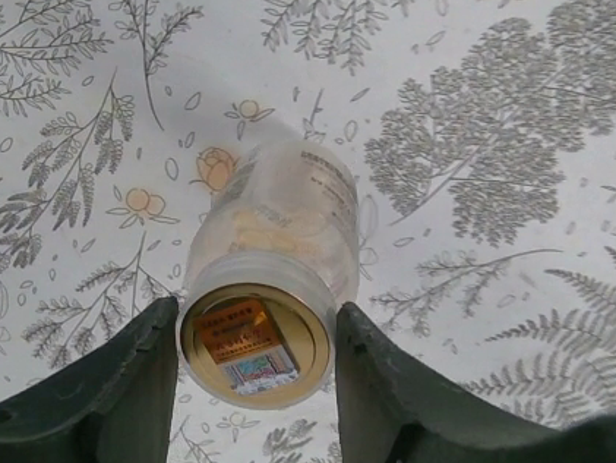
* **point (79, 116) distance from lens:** 23.7 cm.
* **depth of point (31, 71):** 22.9 cm.
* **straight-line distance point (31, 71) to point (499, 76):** 19.4 cm.
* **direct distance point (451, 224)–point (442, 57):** 7.3 cm.
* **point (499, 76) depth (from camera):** 24.2 cm.
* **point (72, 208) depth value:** 25.0 cm.
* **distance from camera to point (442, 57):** 23.8 cm.
